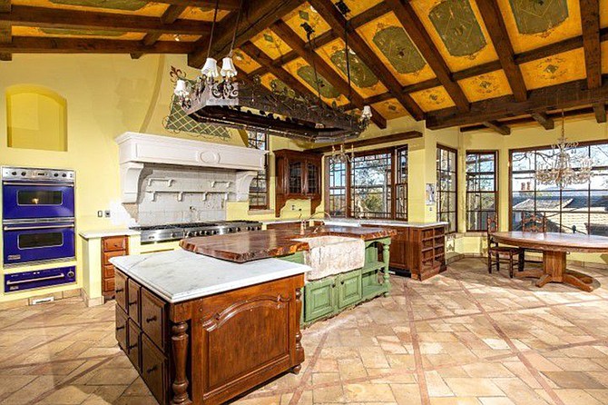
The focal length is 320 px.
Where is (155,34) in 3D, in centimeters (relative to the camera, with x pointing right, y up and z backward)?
(-200, 227, -428)

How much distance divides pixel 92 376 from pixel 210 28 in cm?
438

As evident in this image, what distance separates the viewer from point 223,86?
239 cm

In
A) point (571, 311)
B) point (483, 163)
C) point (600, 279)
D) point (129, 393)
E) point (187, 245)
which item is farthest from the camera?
point (483, 163)

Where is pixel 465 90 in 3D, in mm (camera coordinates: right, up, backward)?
(2593, 1804, -5105)

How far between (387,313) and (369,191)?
3451 millimetres

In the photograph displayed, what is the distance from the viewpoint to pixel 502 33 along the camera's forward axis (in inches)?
147

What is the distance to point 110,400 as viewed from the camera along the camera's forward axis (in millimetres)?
2182

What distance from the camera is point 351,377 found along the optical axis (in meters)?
2.48

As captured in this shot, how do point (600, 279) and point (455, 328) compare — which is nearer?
point (455, 328)

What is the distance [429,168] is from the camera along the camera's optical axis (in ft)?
19.5

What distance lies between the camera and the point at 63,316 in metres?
3.77

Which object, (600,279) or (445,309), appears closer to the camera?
(445,309)

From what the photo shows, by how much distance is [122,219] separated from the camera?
5.02 m

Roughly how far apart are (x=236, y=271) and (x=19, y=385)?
6.22ft

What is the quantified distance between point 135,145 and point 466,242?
700cm

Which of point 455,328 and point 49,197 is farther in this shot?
point 49,197

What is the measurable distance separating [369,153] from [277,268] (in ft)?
16.5

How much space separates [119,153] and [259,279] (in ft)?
13.4

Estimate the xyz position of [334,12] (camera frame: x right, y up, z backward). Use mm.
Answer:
(380, 2378, -3967)

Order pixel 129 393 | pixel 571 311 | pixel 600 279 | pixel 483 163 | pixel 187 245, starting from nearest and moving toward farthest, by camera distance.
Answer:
1. pixel 129 393
2. pixel 187 245
3. pixel 571 311
4. pixel 600 279
5. pixel 483 163

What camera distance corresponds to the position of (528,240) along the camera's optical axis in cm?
489

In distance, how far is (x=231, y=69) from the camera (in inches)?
88.3
